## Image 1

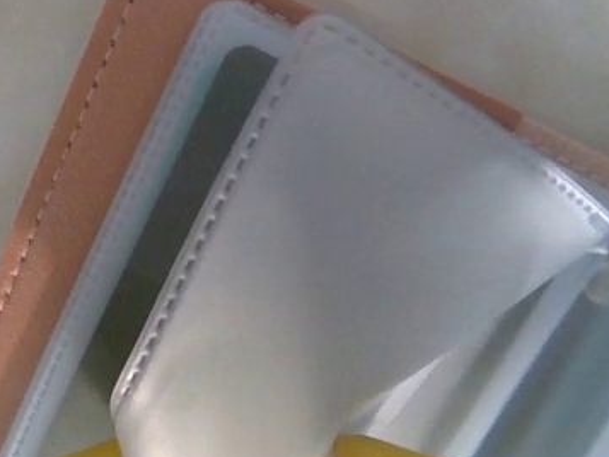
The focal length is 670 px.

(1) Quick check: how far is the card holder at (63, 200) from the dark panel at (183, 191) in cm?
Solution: 1.9 cm.
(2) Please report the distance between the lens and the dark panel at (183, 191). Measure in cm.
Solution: 9.3 cm.
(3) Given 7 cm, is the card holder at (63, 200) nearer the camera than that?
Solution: No.
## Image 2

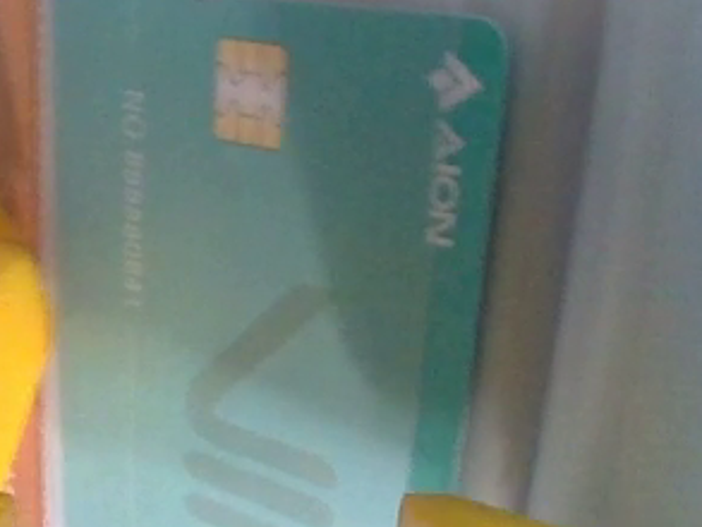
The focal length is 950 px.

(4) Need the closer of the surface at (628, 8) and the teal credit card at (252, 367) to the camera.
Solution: The surface at (628, 8).
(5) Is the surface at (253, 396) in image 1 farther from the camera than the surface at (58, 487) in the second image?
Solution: No.
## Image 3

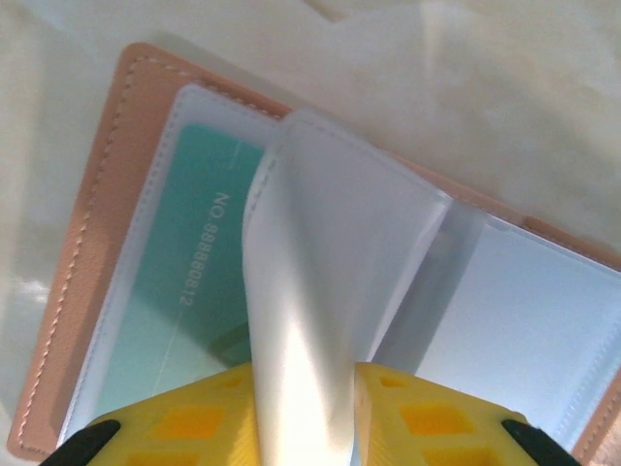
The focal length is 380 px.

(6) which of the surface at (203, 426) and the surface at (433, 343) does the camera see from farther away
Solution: The surface at (433, 343).
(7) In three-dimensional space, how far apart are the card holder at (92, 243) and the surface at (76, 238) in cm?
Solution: 0.4 cm.
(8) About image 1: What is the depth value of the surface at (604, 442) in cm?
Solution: 10.3 cm.
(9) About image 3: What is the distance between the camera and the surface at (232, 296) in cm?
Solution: 9.4 cm.
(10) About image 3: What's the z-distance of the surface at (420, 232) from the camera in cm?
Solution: 9.2 cm.
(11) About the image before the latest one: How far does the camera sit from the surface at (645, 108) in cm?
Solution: 8.9 cm.
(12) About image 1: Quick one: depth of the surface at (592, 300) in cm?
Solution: 9.9 cm.
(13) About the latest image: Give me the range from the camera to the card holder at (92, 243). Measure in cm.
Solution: 9.0 cm.
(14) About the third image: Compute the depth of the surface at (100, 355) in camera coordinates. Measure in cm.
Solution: 9.5 cm.
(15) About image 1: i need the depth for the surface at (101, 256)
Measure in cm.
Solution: 9.5 cm.
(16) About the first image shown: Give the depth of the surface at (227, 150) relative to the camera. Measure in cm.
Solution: 9.2 cm.
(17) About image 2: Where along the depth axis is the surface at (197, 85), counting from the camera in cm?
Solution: 10.2 cm.
